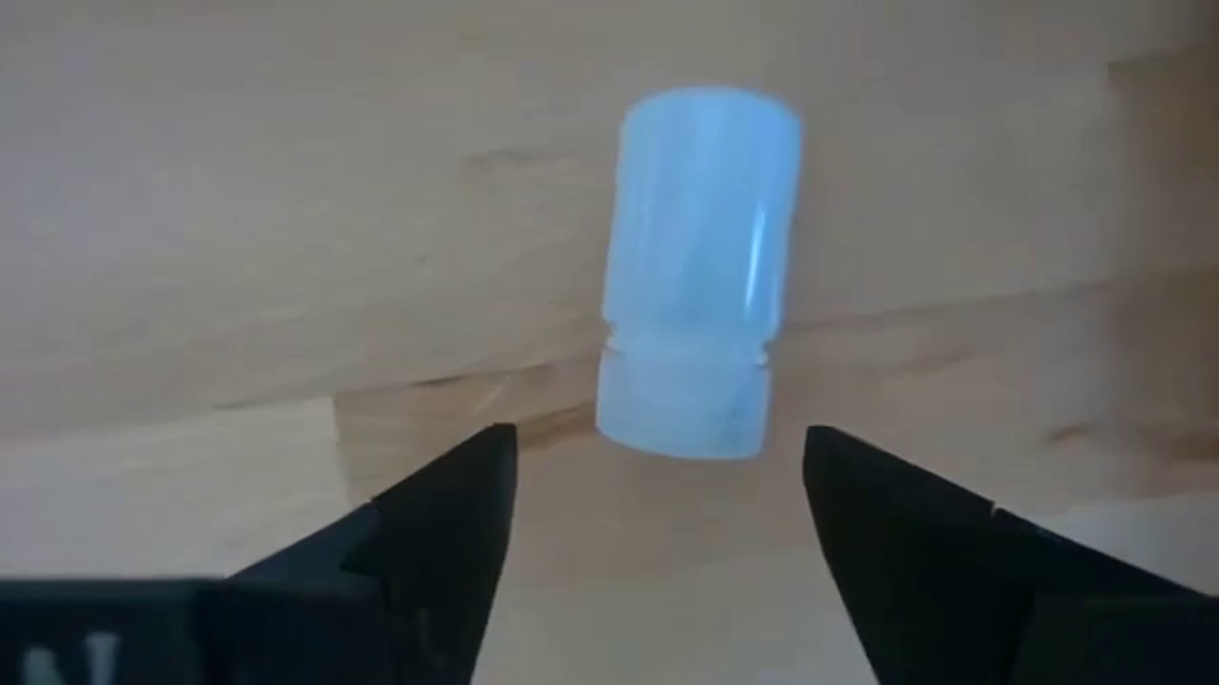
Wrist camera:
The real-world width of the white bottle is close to 0.033 meters.
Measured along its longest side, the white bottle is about 0.065 meters.
